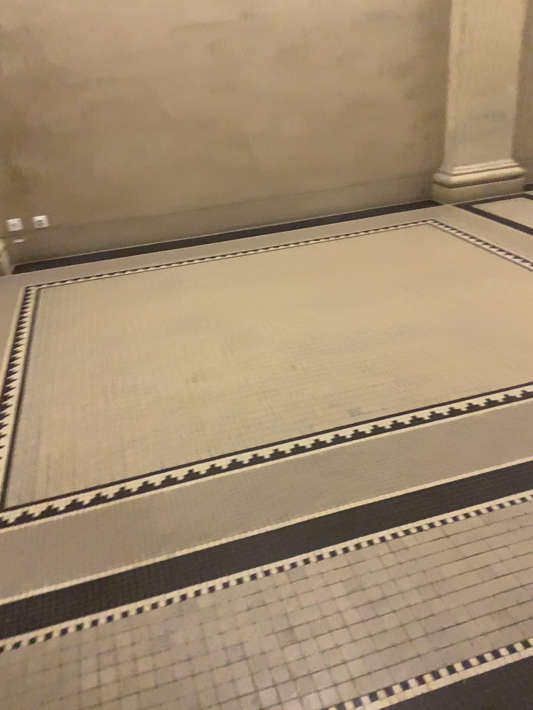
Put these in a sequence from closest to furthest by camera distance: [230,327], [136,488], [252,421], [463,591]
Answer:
[463,591], [136,488], [252,421], [230,327]

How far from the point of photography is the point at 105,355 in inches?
116

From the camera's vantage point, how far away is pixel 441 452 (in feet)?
6.80

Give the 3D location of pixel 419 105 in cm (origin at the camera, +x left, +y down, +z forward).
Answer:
(-128, -202, 489)

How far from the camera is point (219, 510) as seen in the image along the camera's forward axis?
1902 mm

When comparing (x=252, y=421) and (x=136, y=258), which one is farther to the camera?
(x=136, y=258)

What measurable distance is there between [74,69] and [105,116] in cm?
35

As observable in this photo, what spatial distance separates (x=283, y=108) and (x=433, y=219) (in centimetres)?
146

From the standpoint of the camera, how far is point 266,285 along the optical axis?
12.0ft

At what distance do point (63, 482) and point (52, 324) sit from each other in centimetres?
151

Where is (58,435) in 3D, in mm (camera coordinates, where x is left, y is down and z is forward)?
(829, 354, 2355)

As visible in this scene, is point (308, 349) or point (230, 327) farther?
point (230, 327)

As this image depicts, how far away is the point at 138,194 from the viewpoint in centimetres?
453

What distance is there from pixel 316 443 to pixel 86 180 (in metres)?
3.12

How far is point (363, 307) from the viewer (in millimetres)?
3230

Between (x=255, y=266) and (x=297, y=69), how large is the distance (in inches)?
64.8

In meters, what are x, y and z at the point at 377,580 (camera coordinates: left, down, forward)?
(-0.31, 0.64, 1.61)

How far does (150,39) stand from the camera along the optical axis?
4.10 metres

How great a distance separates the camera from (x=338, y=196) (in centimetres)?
497

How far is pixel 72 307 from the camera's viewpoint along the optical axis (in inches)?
141

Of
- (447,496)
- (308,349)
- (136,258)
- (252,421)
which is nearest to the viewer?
(447,496)

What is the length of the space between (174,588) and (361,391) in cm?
116
